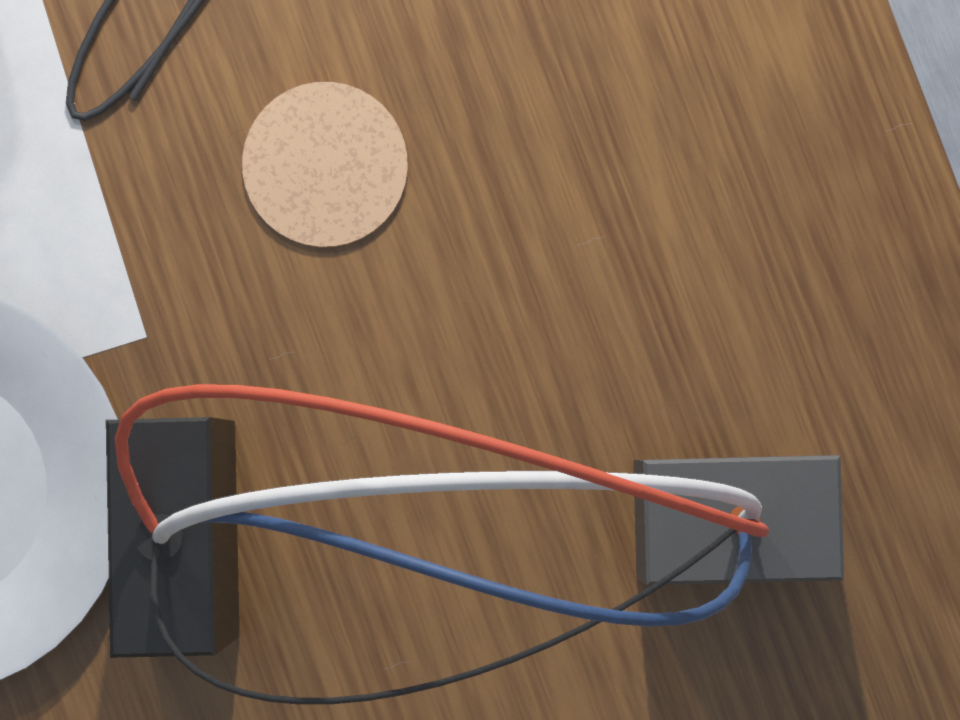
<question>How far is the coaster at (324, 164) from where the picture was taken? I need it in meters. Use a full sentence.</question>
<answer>The camera is separated from the coaster at (324, 164) by 1.5 meters.</answer>
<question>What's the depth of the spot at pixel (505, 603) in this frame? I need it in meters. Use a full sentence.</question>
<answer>From the lens, the spot at pixel (505, 603) is about 1.5 meters away.</answer>
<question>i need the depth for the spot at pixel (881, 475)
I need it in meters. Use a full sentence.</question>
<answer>From the viewpoint of this photo, the spot at pixel (881, 475) is 1.5 meters away.</answer>
